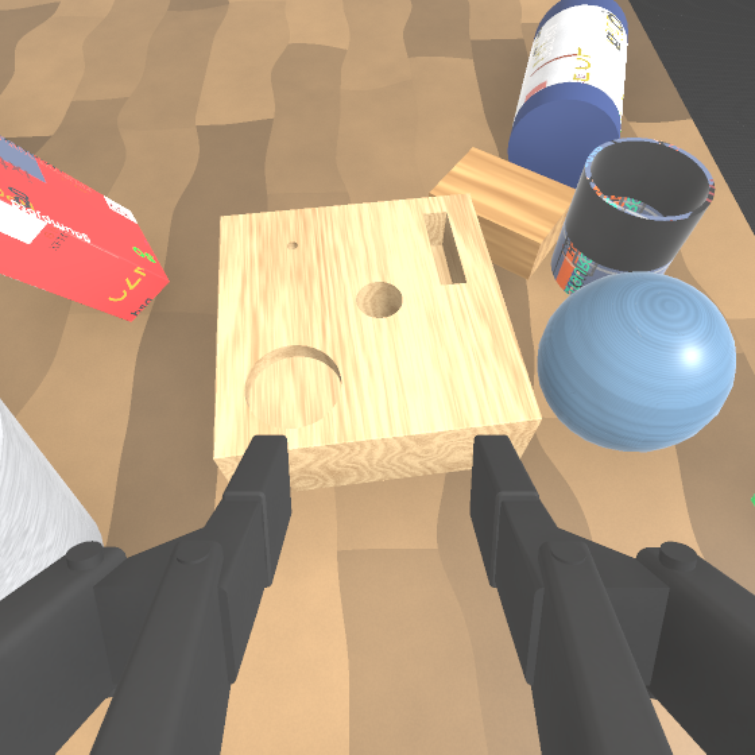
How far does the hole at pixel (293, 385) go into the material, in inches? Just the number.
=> 0.3
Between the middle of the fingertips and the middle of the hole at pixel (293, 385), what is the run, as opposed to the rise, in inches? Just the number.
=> 2.5
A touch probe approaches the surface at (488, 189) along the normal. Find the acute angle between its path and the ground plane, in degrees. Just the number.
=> 90
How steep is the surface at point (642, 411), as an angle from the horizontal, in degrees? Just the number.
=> 63
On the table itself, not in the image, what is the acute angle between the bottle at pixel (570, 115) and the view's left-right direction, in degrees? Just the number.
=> 74
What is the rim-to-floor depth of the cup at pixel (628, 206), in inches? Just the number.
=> 2.0
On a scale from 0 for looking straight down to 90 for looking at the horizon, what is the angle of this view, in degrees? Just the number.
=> 31
